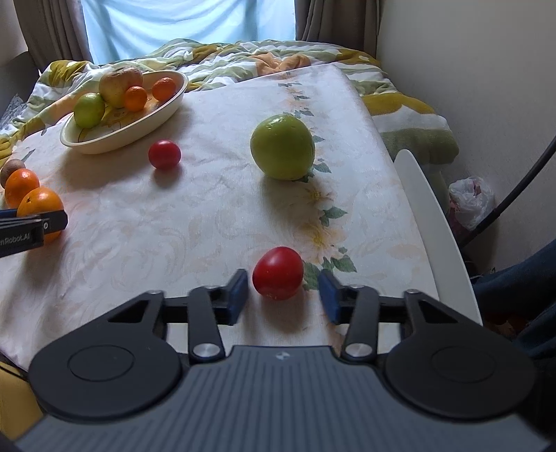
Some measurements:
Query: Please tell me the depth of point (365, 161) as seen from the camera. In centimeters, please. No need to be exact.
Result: Looks like 23 centimeters.
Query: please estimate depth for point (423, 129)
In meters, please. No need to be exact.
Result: The camera is 0.45 meters from point (423, 129).
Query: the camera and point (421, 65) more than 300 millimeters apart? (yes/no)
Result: yes
